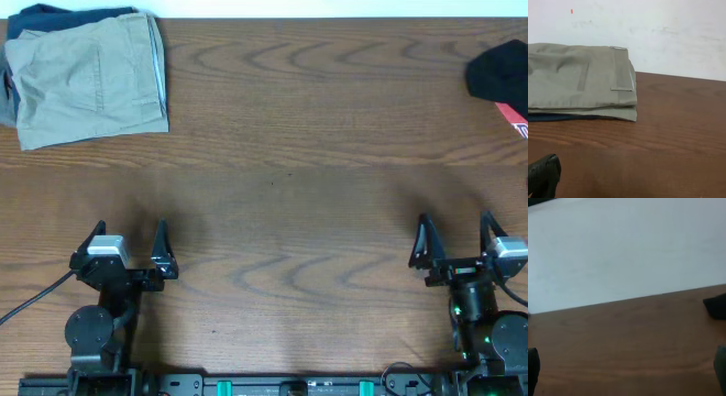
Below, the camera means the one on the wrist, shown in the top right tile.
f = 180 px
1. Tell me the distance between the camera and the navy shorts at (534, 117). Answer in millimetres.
Approximately 344 mm
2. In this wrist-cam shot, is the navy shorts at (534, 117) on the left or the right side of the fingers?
Left
